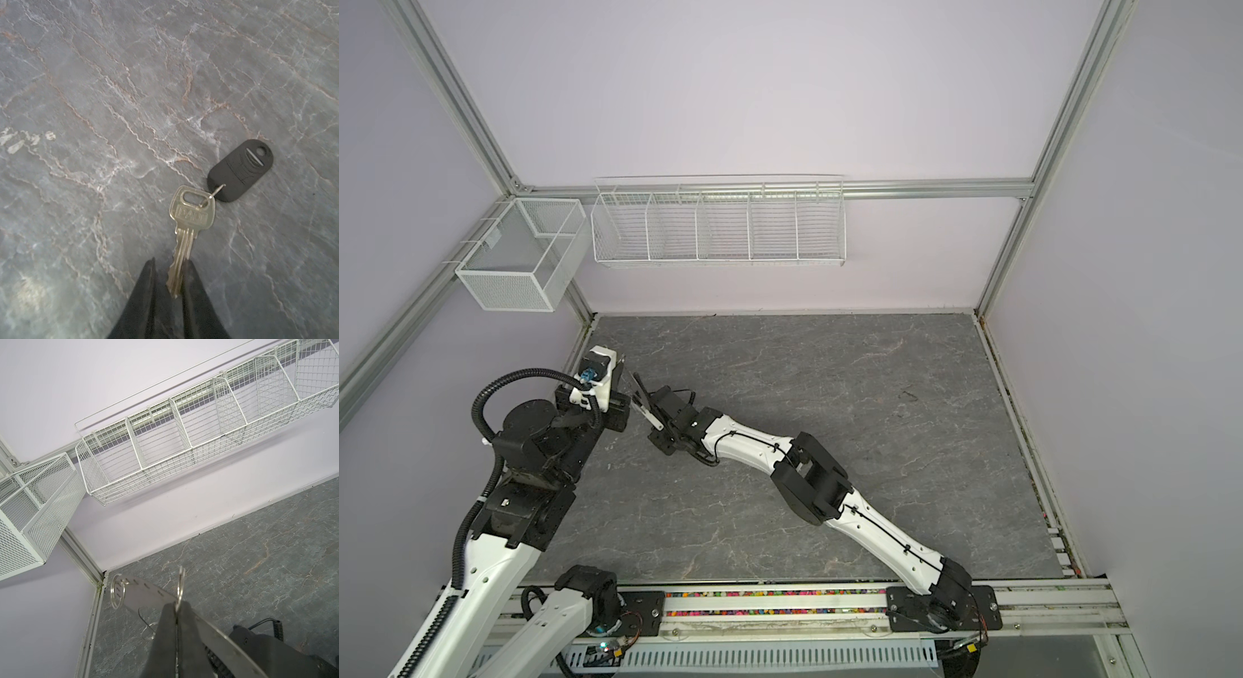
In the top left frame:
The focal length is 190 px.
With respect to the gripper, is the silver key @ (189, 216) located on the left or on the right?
right
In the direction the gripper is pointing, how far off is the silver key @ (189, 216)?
approximately 2.2 centimetres
